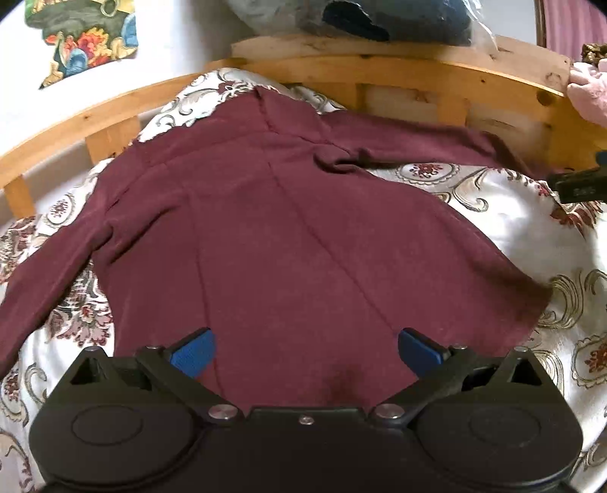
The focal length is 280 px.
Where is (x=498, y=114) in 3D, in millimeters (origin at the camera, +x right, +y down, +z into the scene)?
(301, -231, 323)

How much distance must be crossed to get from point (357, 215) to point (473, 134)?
0.861ft

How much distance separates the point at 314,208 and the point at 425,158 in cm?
18.4

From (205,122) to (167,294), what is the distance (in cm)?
28.0

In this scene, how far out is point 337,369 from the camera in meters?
0.191

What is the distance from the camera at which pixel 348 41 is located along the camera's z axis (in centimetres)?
38.2

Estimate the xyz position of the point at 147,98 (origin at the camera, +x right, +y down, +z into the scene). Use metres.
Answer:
(-0.316, -0.323, 0.427)

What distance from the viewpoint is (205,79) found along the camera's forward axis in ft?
1.361

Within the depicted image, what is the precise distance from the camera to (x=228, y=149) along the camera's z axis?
0.358 meters

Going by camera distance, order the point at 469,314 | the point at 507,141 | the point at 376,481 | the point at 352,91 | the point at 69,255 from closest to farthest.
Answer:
the point at 376,481
the point at 469,314
the point at 69,255
the point at 507,141
the point at 352,91

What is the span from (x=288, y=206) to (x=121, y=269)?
0.198 meters

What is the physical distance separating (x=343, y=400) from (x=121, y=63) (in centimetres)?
69.1

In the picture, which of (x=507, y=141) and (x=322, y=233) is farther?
(x=507, y=141)

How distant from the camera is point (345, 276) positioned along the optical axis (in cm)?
24.7

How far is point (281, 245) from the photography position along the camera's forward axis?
27.8 cm

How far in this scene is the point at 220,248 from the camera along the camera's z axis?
28.2 centimetres

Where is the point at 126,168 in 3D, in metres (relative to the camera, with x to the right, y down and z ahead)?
(-0.264, -0.137, 0.340)

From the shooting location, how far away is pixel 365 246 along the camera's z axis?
261 millimetres

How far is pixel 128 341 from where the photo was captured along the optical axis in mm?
209

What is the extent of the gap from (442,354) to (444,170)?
0.928 ft

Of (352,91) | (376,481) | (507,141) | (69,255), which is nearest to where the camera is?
(376,481)

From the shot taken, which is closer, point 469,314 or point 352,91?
point 469,314

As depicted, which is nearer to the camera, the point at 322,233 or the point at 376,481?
the point at 376,481
